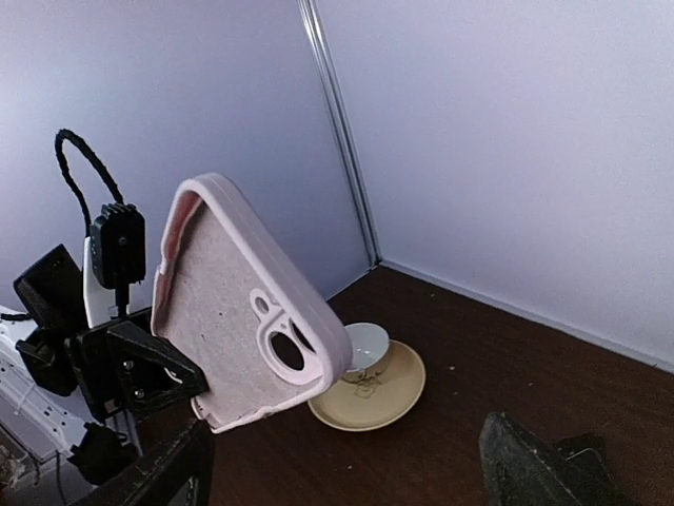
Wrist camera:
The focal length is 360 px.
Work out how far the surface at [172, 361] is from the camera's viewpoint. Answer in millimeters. 180
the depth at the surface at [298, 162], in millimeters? 782
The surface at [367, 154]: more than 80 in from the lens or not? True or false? False
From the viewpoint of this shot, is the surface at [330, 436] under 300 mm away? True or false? False
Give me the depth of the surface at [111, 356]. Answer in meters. 0.197
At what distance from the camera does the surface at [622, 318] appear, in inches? 18.3
